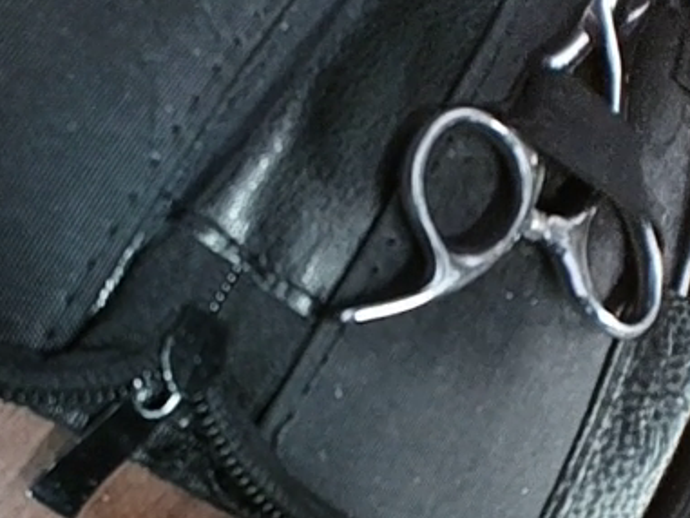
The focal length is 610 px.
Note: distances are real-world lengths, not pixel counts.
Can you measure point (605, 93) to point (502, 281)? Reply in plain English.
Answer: The straight-line distance between point (605, 93) and point (502, 281) is 4.5 cm.
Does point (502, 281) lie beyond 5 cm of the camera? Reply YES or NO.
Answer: YES
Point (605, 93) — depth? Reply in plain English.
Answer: Point (605, 93) is at a depth of 11.2 cm.
